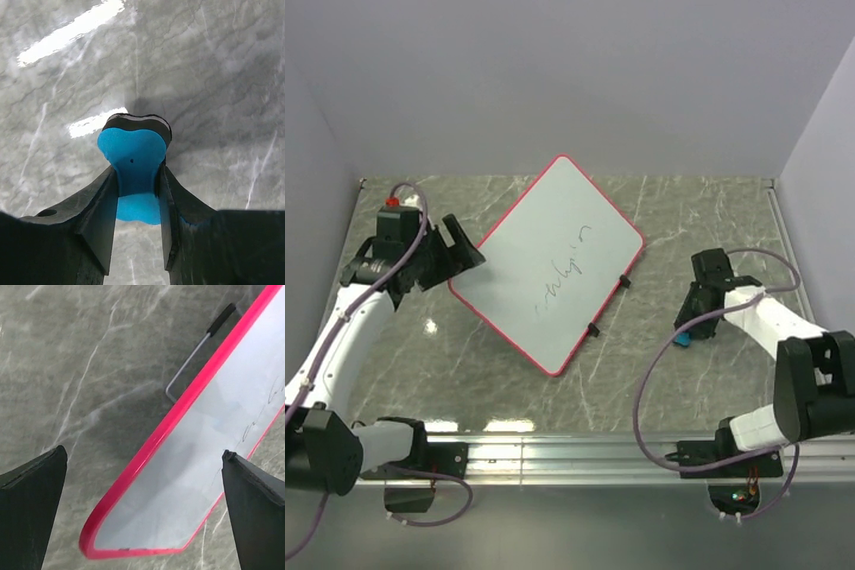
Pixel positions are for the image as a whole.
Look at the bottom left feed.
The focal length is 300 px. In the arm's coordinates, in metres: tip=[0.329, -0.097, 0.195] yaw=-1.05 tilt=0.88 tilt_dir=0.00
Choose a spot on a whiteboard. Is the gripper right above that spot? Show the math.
Whiteboard: at (254, 389)
Spot straight below the gripper: (143, 456)
Offset right in the picture ~ 0.117 m
Offset up in the picture ~ 0.031 m
Picture right, in the arm's axes = (cos(yaw), sin(yaw)) = (cos(-1.05), sin(-1.05)) = (0.498, -0.867)
Picture up, in the arm's axes = (-sin(yaw), cos(yaw)) = (0.867, 0.498)
Move = offset right * picture right + offset up * picture up = 0.117 * (0.498, -0.867) + 0.031 * (0.867, 0.498) = (0.085, -0.086) m
New position = tip + move = (0.329, -0.097) + (0.085, -0.086) = (0.414, -0.183) m
Length of the move = sqrt(0.085**2 + (-0.086)**2) = 0.121 m
Lined up (within 0.02 m)? 0.121 >= 0.02, so no
